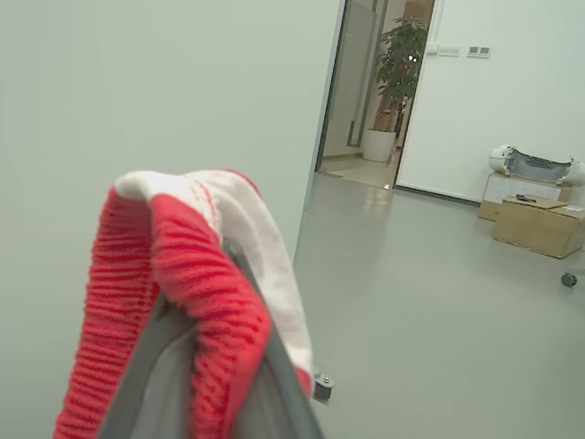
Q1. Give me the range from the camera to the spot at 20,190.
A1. roughly 0.54 metres

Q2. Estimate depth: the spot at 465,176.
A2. roughly 4.03 metres

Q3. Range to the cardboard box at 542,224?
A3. roughly 3.12 metres

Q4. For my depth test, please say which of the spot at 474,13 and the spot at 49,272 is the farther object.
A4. the spot at 474,13

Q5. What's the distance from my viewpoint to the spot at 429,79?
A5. roughly 4.04 metres

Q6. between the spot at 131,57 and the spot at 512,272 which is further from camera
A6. the spot at 512,272

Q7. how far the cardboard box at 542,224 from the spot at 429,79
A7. roughly 1.58 metres

